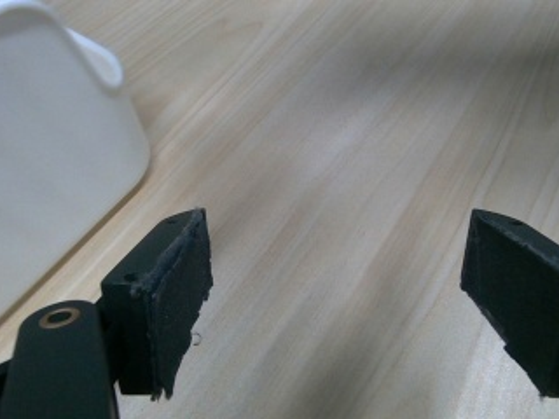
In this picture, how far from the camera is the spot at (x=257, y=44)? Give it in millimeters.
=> 224 millimeters.
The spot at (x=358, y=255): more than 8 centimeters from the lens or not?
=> Yes.
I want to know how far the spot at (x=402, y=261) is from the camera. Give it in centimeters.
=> 15.3 centimeters.
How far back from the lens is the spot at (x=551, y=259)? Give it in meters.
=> 0.069 meters.
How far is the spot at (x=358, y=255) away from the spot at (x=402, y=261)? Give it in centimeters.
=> 1.8 centimeters.
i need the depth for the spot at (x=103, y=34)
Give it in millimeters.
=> 239 millimeters.
